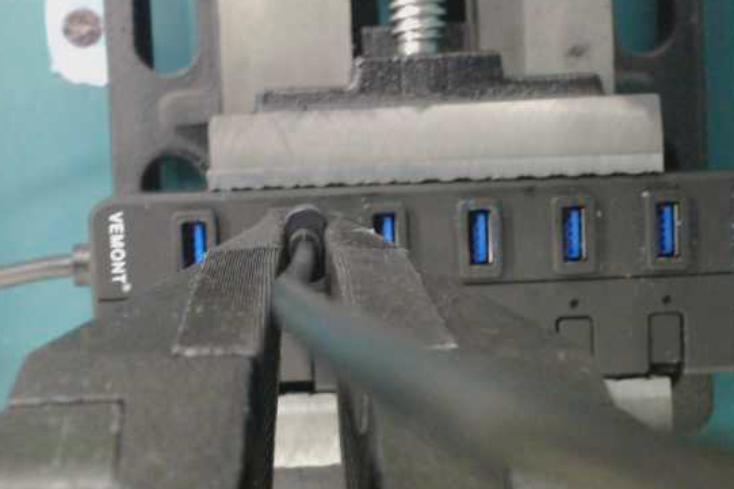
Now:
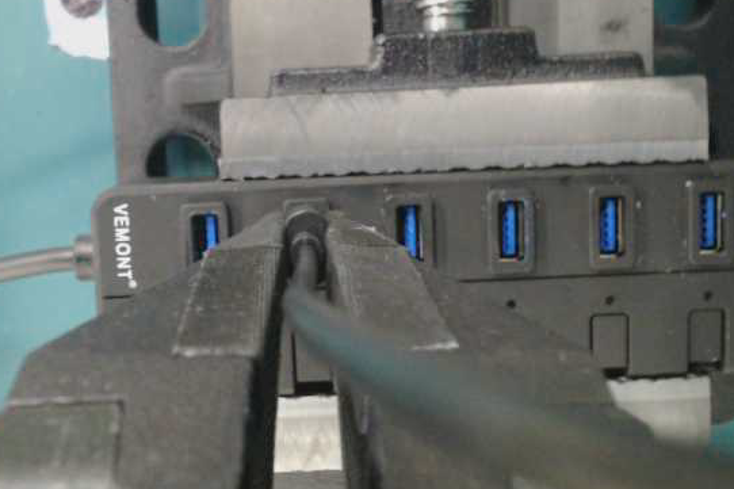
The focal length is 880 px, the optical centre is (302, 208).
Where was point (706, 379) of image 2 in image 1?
[667, 380]
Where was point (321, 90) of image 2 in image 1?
[303, 107]
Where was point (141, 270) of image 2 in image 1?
[134, 275]
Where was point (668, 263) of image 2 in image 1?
[628, 269]
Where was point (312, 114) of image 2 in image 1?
[294, 129]
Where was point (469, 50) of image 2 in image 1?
[439, 72]
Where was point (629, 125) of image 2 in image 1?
[588, 139]
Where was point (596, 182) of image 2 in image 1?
[559, 192]
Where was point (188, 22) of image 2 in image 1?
[181, 51]
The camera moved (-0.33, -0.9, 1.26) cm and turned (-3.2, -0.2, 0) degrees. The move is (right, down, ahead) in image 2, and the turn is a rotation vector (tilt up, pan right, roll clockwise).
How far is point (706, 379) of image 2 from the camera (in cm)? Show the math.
Same point in image 1: (667, 380)
Lens distortion: small
With the camera's turn undone = (667, 380) rotated by (3.2, 0.2, 0) degrees = (667, 330)
Parallax in y = 330 - 379 = -49 px
Pixels from centre = 330 - 208 = 122 px
Depth = (focal length × move down - pixels from centre × move ahead) / parallax = (880 × (-0.9) - 122 × 1.26) / (-49) = (-792 - 153.72) / (-49) = -945.72 / (-49) = 19.3 cm
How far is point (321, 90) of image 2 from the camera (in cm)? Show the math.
Same point in image 1: (303, 107)
Lens distortion: small
With the camera's turn undone = (303, 107) rotated by (3.2, 0.2, 0) degrees = (306, 57)
Parallax in y = 57 - 90 = -33 px
Pixels from centre = 57 - 208 = -151 px
Depth = (focal length × move down - pixels from centre × move ahead) / parallax = (880 × (-0.9) - (-151) × 1.26) / (-33) = (-792 - (-190.26)) / (-33) = -601.74 / (-33) = 18.2 cm
